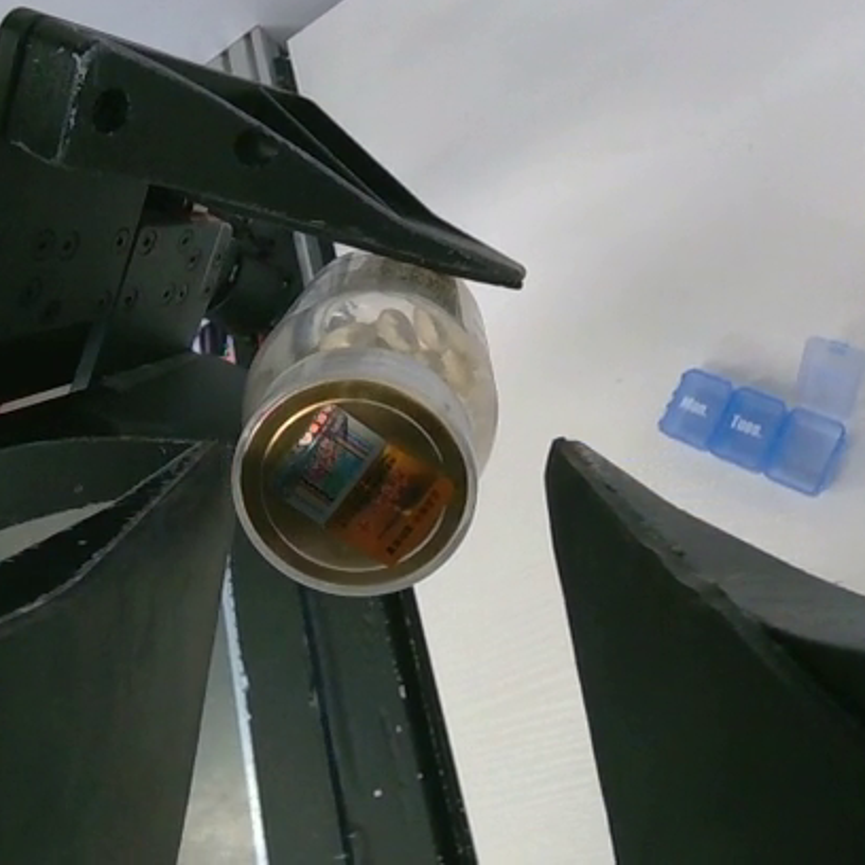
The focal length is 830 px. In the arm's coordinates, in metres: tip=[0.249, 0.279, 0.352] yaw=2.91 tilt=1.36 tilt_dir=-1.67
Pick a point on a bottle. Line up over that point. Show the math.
Bottle: pixel (369, 420)
Spot straight below the gripper: (388, 447)
Offset right in the picture ≈ 0.007 m (measured parallel to the ground, though from here the point appears left of the landing spot)
Offset up in the picture ≈ -0.002 m
Picture right, in the arm's axes = (cos(yaw), sin(yaw)) = (cos(2.91), sin(2.91)) = (-0.973, 0.230)
Picture up, in the arm's axes = (-sin(yaw), cos(yaw)) = (-0.230, -0.973)
Move = offset right × picture right + offset up × picture up = 0.007 × (-0.973, 0.230) + (-0.002) × (-0.230, -0.973) = (-0.006, 0.004) m
Target = tip + move = (0.249, 0.279) + (-0.006, 0.004) = (0.243, 0.283) m
Length of the move = √((-0.006)² + 0.004²) = 0.007 m
Lined up before the move (within 0.02 m)? 0.007 < 0.02, so yes
